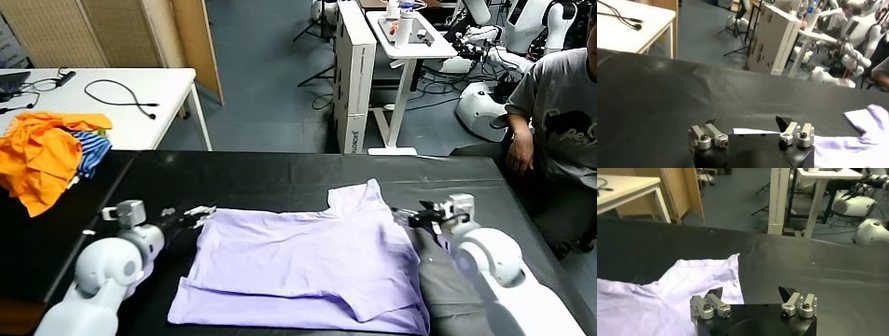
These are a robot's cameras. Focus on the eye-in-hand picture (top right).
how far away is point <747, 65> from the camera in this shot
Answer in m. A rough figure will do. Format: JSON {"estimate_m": 2.07}
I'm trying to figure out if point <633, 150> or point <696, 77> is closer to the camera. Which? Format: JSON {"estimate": "point <633, 150>"}
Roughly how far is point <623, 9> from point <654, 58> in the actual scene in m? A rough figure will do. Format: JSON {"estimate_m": 0.50}
